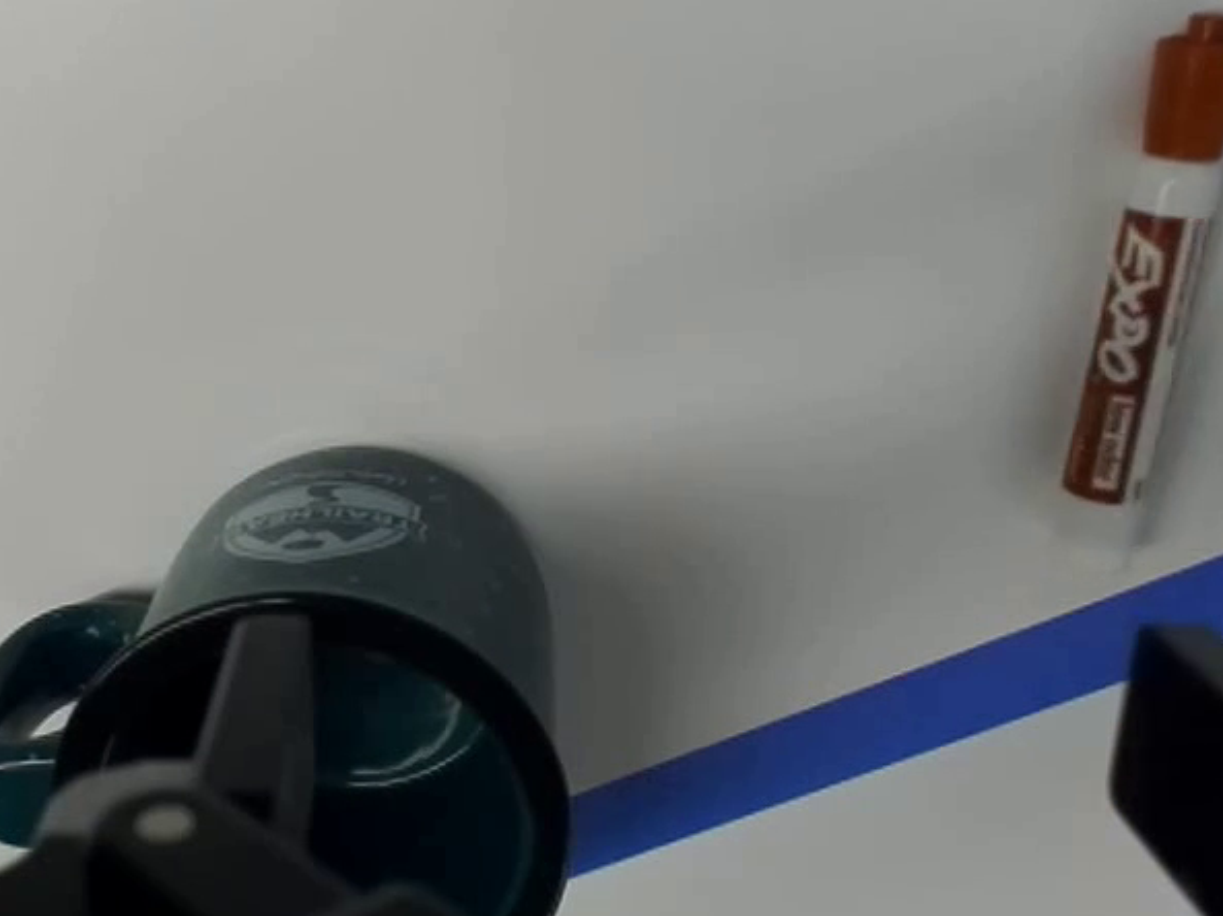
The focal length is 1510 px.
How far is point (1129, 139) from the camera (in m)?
0.33
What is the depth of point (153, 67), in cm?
33.4
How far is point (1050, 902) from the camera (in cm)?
40.5
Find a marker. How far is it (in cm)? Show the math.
Position in the image: (1160, 248)
Opposite edges: (1088, 537), (1214, 13)
Size in the image = sqrt((1214 - 1088)**2 + (537 - 13)**2) = 539 px
Physical size ~ 12.0 cm
Depth = focal length * physical size / size in the image = 1510 * 12.0 / 539 = 33.6 cm
